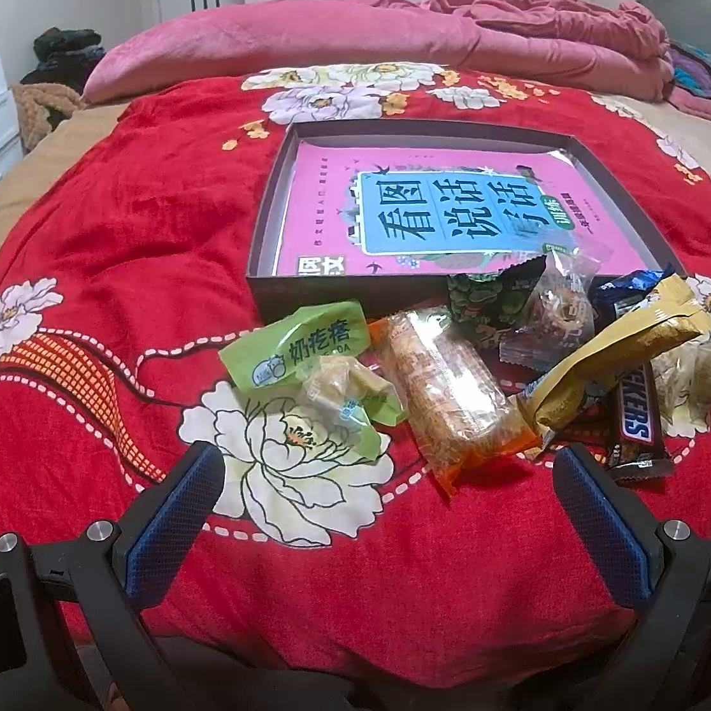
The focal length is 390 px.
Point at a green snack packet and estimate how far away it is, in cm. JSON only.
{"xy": [267, 357], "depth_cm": 18.3}
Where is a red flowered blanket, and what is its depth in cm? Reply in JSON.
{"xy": [79, 374], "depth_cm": 18.1}
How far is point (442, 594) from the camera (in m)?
0.133
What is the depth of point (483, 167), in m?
0.347
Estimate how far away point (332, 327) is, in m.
0.204
